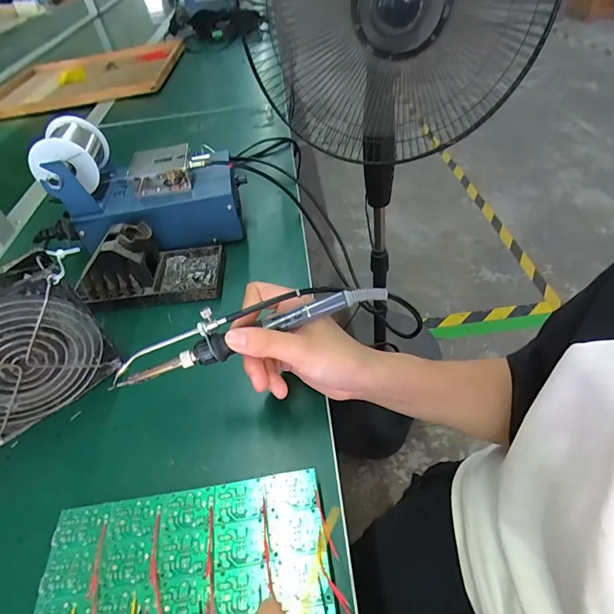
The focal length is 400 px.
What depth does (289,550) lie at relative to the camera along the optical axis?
0.24 m

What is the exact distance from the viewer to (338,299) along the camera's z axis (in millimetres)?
290

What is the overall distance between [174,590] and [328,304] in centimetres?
20.1

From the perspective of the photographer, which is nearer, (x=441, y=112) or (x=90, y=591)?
(x=90, y=591)

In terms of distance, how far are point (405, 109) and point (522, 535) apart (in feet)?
1.92

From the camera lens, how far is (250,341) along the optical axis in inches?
11.02

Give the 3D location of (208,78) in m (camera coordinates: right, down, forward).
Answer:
(-0.315, -0.730, 1.270)

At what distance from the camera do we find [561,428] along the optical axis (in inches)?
10.51

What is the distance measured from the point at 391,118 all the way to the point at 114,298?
1.682 feet

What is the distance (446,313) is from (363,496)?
2.220ft

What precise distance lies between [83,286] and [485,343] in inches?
46.81

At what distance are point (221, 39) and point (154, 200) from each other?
111.7cm

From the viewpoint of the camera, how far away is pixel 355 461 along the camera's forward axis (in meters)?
1.02

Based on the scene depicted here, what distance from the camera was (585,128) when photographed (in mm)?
2112

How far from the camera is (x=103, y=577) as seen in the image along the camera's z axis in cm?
24.3

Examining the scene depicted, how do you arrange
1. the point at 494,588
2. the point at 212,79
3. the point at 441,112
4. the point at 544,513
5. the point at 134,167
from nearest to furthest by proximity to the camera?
the point at 544,513 < the point at 494,588 < the point at 134,167 < the point at 441,112 < the point at 212,79

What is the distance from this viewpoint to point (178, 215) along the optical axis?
1.487 feet

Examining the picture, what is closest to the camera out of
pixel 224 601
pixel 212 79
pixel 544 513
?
pixel 224 601

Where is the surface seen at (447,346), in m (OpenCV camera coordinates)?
(0.466, 0.131, 1.315)

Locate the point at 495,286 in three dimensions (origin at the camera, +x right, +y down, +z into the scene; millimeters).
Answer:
(682, -73, 1441)

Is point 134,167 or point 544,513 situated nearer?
point 544,513

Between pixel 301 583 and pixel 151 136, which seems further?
pixel 151 136

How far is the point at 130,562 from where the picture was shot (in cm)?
24.7
